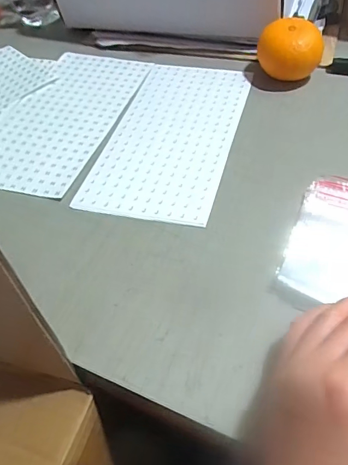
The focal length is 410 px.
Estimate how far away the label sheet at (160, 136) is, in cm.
42.3
